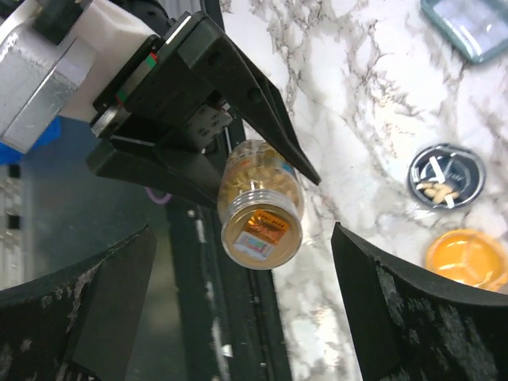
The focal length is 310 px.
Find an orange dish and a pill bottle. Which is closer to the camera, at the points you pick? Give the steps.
Orange dish: at (464, 255), depth ~ 33.4 cm
Pill bottle: at (259, 202), depth ~ 14.5 cm
Compare the depths: 14.5 < 33.4
Closer to the camera: pill bottle
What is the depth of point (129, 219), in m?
0.540
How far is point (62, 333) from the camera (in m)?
0.075
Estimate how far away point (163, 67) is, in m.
0.149
